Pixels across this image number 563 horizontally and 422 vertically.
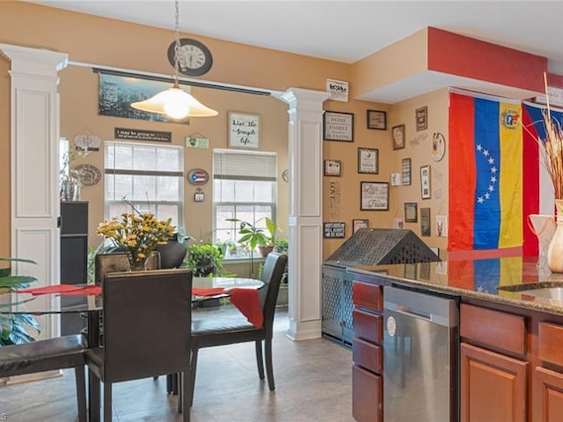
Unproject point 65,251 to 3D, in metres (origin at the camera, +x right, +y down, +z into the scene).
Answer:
(-1.85, 0.35, 3.79)

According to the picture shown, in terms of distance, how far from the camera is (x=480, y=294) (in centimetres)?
174

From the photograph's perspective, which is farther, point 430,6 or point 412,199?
point 412,199

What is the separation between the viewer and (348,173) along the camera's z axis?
15.2 ft

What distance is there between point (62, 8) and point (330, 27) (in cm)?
212

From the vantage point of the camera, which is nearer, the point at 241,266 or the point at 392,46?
the point at 392,46

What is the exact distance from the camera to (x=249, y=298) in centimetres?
286

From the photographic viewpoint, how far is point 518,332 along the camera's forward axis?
1627 millimetres

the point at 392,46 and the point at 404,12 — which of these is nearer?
the point at 404,12

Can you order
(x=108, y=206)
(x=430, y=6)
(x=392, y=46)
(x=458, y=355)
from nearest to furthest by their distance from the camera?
(x=458, y=355)
(x=430, y=6)
(x=392, y=46)
(x=108, y=206)

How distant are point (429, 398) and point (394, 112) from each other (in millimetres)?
3434

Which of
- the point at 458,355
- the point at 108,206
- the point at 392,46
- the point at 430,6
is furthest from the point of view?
the point at 108,206

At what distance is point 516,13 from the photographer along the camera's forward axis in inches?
135

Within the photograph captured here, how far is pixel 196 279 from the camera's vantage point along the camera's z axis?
3.41m

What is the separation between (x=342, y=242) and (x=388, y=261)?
3.18ft

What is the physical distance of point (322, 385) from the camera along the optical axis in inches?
125

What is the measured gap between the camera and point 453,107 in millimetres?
4137

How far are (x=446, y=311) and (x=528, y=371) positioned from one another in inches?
14.8

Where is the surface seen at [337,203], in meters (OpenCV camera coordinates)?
(0.58, -0.08, 4.58)

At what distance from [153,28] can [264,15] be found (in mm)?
985

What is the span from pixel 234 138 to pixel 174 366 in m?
4.79

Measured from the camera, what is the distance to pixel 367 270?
2387mm

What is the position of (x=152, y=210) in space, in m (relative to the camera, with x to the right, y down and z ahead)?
(-1.90, -0.01, 6.49)
